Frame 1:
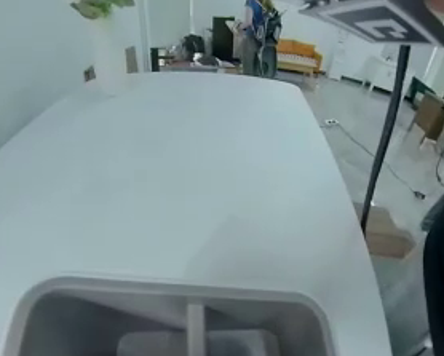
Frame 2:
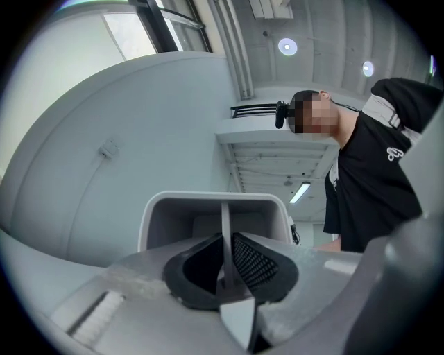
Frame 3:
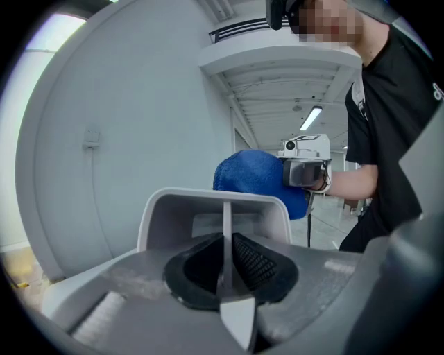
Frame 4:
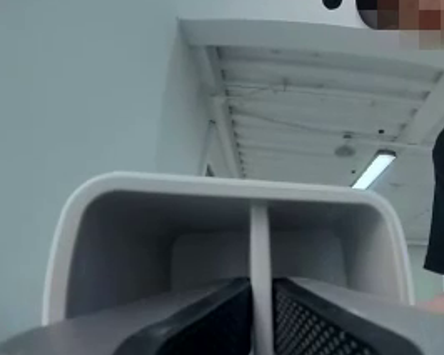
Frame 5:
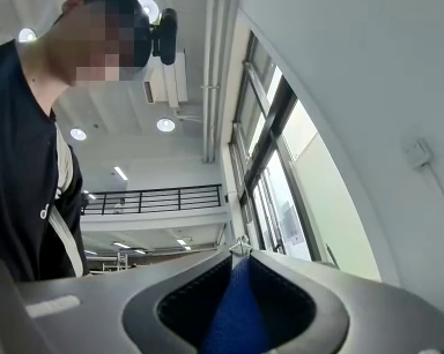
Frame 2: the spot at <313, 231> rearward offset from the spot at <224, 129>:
2.26 m
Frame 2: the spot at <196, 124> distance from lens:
1.05 m
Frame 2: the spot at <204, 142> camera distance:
1.25 m
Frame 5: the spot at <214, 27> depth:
2.62 m
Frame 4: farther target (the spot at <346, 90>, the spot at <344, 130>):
the spot at <344, 130>
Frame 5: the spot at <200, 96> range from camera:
4.58 m
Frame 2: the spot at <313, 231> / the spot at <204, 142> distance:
5.84 m
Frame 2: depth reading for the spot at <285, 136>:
1.29 m
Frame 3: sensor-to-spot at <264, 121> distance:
2.72 m
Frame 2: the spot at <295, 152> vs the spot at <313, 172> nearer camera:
the spot at <295, 152>
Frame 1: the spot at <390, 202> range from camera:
1.87 m
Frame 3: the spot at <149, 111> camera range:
0.51 m
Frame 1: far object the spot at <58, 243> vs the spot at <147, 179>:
the spot at <147, 179>
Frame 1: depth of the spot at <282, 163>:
0.35 m
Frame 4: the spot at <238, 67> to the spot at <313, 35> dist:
0.79 m
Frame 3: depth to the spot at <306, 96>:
1.40 m
